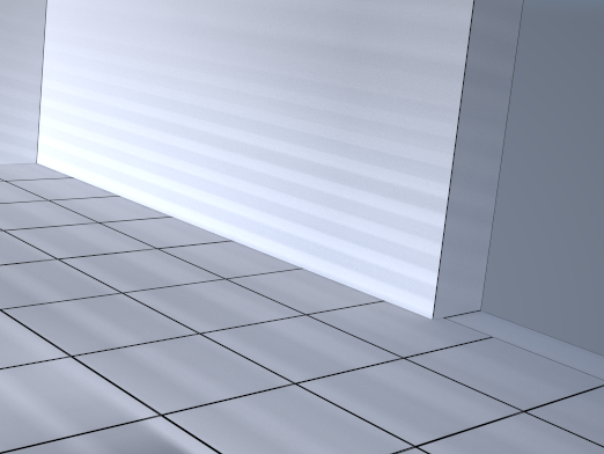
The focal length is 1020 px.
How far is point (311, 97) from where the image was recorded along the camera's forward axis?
5.32 meters

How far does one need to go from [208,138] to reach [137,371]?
2434mm

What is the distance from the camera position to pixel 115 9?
666cm

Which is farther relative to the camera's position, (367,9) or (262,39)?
(262,39)

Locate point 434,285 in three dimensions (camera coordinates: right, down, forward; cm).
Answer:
(62, 27, 480)

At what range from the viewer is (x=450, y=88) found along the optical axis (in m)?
4.64

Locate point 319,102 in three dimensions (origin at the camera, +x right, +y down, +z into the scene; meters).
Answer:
(0.09, -0.65, 5.28)

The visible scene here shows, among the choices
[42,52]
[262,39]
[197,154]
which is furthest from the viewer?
[42,52]

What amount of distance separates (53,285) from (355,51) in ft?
6.07

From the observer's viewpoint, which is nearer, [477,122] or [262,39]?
[477,122]

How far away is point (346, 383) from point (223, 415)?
594 millimetres

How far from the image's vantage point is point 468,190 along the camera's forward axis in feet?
15.7

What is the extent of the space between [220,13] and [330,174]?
128 centimetres

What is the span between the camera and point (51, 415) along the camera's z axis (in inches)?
132

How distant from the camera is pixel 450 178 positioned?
15.3 ft

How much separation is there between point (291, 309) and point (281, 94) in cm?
133

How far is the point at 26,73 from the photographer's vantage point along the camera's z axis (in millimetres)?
7355

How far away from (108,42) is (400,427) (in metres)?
4.06

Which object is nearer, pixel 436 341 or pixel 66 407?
pixel 66 407

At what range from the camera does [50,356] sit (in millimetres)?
3864

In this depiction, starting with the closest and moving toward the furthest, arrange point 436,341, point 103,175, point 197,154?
point 436,341 → point 197,154 → point 103,175

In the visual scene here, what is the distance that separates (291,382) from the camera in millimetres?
3864

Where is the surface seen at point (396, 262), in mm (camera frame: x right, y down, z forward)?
(456, 168, 4968)
